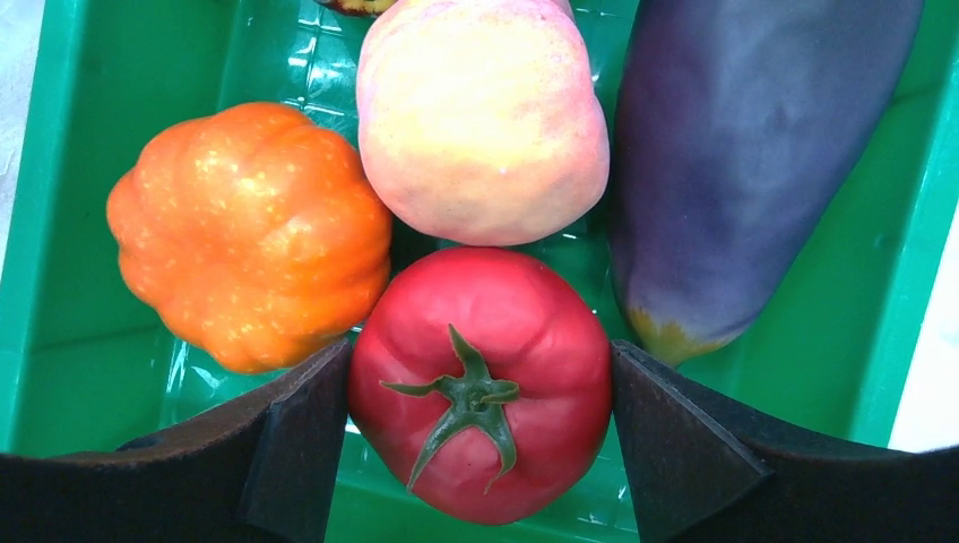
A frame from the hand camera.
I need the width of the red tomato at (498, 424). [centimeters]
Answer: roughly 7.2 cm
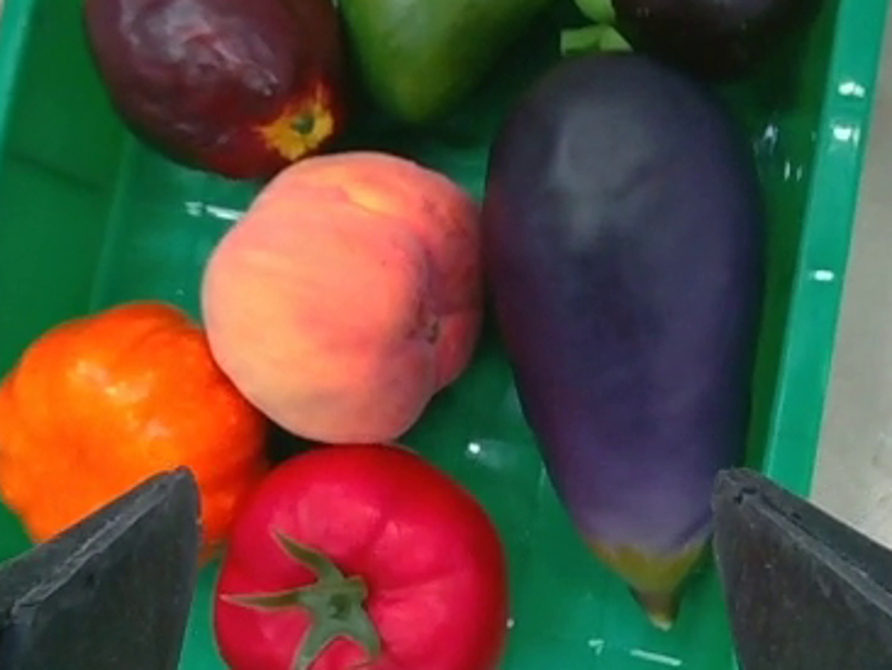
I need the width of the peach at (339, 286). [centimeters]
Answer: roughly 7.8 cm
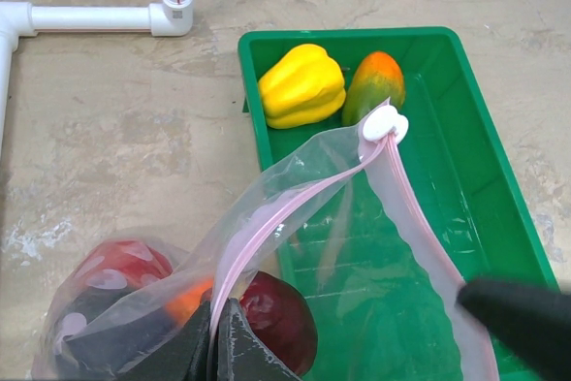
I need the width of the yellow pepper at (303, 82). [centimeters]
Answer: roughly 8.2 cm
